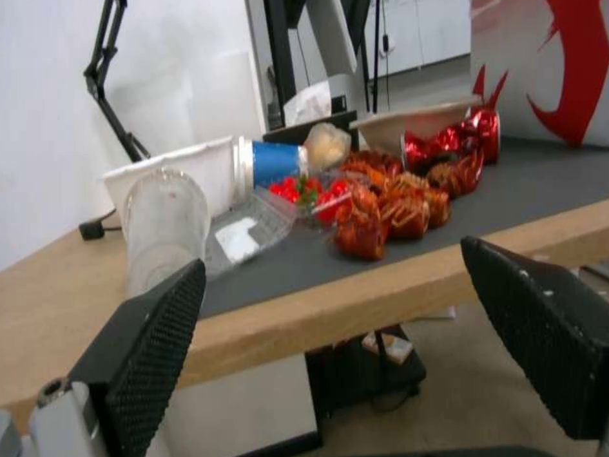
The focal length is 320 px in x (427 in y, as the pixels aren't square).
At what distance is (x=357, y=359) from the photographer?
1.268 meters

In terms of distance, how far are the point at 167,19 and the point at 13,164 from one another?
482mm

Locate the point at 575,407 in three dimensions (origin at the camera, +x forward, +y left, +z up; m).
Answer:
(0.077, -0.067, -0.033)

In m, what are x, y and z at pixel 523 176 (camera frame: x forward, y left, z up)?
(0.359, -0.252, 0.045)

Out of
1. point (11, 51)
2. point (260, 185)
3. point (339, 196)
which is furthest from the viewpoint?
point (11, 51)

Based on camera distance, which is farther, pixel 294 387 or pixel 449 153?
pixel 294 387

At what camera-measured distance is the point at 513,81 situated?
1.603ft

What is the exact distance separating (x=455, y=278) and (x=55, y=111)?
0.950m

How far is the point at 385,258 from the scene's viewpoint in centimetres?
27.1

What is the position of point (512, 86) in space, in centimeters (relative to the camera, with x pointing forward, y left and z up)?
(49.0, -32.7, 16.8)

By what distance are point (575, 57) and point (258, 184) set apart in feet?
1.465

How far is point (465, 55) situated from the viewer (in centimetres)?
262.3

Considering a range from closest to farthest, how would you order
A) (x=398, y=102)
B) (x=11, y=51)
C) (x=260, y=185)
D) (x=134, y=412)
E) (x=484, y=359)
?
(x=134, y=412), (x=260, y=185), (x=11, y=51), (x=484, y=359), (x=398, y=102)

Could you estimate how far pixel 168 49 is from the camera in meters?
0.781

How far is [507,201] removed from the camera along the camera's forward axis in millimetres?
312

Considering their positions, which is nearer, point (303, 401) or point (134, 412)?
point (134, 412)

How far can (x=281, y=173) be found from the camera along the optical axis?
0.519 meters

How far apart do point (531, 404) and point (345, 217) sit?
3.711ft

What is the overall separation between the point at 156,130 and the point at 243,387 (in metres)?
0.639

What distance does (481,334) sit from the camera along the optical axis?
1.353 metres

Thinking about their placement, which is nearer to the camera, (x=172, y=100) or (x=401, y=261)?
(x=401, y=261)

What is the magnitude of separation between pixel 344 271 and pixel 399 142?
29.1 centimetres

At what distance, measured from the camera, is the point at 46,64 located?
75.6 centimetres
